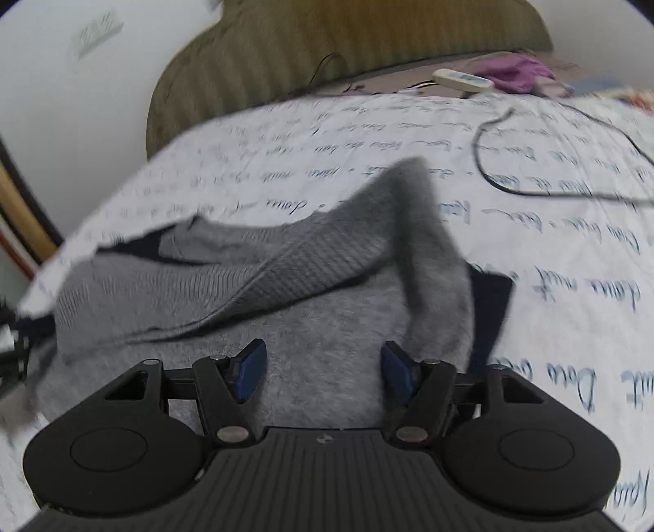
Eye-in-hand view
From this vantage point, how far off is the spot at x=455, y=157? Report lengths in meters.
0.294 m or so.
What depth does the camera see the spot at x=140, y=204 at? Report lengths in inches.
About 17.5 in.
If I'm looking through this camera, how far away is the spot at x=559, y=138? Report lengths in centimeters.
27.8 cm.
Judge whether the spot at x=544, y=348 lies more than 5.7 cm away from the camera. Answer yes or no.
Yes.
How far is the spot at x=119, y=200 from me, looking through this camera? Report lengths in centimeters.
Depth: 48.7 cm.
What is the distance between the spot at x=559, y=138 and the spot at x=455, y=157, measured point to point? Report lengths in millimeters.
I'd say 170 mm.
